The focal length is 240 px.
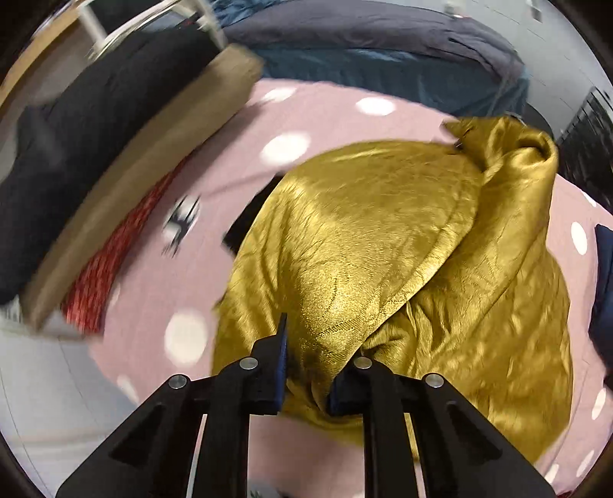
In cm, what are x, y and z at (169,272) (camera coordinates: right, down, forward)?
(-19.9, 2.1, 30.4)

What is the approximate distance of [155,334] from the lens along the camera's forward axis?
0.28m

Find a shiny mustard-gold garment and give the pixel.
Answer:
(383, 244)

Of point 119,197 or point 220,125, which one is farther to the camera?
point 220,125

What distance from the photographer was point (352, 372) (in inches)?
3.03

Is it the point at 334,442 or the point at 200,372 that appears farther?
the point at 200,372

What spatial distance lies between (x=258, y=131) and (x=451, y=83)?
2.523 feet

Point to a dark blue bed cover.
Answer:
(383, 57)

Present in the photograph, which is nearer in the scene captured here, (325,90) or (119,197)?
(119,197)

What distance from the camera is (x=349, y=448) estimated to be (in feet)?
0.63

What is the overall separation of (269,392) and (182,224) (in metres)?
0.33

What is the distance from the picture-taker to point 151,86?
0.623ft

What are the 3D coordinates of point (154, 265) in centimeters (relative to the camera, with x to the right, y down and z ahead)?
(-23.4, 1.2, 31.3)

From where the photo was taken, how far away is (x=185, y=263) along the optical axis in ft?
1.00

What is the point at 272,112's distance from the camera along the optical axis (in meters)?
0.39

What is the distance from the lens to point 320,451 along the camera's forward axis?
197mm

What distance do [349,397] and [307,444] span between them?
0.690 ft

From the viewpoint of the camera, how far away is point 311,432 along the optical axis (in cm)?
20.7

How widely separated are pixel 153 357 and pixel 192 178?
0.30m
